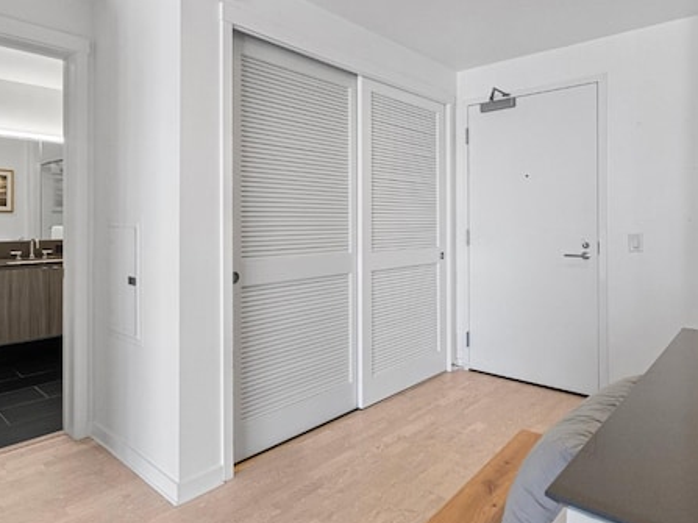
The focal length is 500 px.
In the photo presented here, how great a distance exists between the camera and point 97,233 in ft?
8.23

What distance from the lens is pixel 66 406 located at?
2633 mm

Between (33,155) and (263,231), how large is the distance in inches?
117

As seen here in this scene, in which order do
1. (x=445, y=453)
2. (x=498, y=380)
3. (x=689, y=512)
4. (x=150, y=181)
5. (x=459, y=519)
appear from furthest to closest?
(x=498, y=380) → (x=445, y=453) → (x=150, y=181) → (x=459, y=519) → (x=689, y=512)

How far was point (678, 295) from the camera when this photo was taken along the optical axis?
3.12 meters

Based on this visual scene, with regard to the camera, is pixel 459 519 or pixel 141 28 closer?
pixel 459 519

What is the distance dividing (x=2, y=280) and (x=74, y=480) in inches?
84.7

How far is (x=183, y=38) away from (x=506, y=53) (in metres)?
2.42

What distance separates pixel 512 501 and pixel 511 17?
8.98 ft

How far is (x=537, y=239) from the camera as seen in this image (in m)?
3.61

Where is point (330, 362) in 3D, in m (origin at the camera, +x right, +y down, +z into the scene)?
(-0.12, 0.58, 2.91)

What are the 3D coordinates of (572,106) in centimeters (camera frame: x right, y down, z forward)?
(147, -103, 341)

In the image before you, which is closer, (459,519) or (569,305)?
(459,519)

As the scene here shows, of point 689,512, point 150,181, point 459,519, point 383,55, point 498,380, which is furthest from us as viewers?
point 498,380

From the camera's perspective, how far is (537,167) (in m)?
3.57

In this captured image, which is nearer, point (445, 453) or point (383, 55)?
point (445, 453)

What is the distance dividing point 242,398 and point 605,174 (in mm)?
2639

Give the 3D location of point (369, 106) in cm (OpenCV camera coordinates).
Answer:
(12, -96, 307)

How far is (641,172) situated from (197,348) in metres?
2.83

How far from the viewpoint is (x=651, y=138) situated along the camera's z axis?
316cm

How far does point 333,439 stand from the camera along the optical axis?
2.69 m

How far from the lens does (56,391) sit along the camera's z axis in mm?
3304

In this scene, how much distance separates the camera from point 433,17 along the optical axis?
9.42 ft
